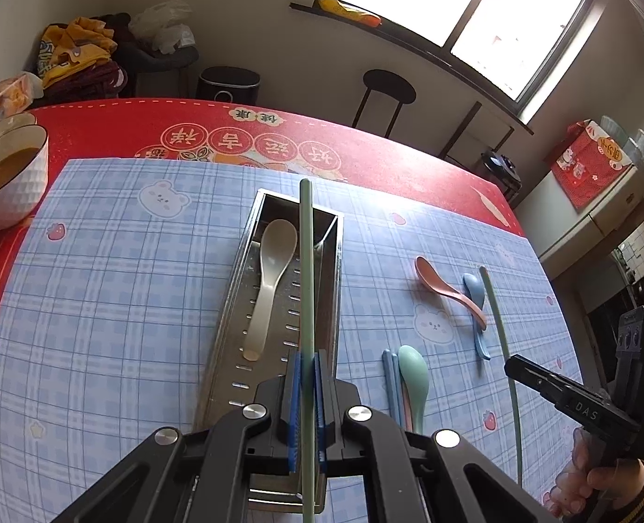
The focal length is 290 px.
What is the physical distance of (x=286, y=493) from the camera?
0.169 meters

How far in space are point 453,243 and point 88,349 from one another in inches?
20.08

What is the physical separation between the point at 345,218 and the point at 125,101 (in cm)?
46.8

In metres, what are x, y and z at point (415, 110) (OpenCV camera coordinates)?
(0.472, -0.761, 1.238)

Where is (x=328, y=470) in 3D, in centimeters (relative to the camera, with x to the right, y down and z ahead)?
(0.2, 5.5, 6.1)

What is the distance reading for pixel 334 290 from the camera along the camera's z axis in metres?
0.252

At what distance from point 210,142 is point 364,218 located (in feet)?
0.827

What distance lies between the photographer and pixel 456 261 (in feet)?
1.379

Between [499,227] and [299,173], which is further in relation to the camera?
[499,227]

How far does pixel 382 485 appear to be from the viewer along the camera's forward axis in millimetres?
47

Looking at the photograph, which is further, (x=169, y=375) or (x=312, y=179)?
(x=312, y=179)

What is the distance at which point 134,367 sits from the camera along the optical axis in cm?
18.4

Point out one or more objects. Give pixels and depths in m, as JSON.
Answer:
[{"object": "white spoon", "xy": [271, 280], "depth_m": 0.262}, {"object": "worktop", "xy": [121, 118], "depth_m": 0.350}, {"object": "black stool", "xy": [389, 90], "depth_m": 1.067}, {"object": "pale green chopstick", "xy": [306, 271], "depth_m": 0.140}, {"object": "blue checked cloth", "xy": [121, 271], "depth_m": 0.224}, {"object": "mint spoon", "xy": [414, 378], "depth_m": 0.256}]

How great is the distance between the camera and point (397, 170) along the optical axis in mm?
518

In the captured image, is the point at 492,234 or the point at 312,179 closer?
the point at 312,179

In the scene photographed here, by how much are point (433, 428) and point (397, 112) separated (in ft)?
4.108

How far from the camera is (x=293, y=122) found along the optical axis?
1.612ft

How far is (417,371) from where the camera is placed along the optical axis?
26.1cm
